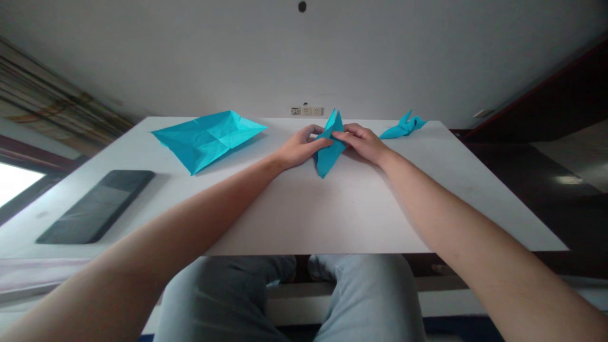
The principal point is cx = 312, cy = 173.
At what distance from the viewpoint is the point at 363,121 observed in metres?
1.240

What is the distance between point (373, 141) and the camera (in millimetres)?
287

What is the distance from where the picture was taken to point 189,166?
0.310 meters

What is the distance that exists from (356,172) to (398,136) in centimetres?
20.8

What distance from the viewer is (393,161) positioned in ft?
0.898

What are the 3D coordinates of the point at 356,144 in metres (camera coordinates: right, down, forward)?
(0.084, -0.075, 0.284)

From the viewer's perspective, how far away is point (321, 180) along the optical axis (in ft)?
0.992

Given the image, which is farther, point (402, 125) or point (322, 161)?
point (402, 125)

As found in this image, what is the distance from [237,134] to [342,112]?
1064 millimetres

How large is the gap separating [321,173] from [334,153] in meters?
0.060

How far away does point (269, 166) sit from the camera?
0.258 meters

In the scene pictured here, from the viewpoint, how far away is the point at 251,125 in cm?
35.9

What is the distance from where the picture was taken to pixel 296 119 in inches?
18.81

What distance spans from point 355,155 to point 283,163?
16.8 centimetres

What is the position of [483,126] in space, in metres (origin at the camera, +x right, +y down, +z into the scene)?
(1.446, -0.531, 1.249)

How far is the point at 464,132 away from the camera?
4.475ft

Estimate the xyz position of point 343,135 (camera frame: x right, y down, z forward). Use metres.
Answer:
(0.058, -0.097, 0.287)

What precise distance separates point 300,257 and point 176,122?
817 millimetres

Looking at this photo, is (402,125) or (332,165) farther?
(402,125)

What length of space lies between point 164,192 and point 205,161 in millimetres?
104
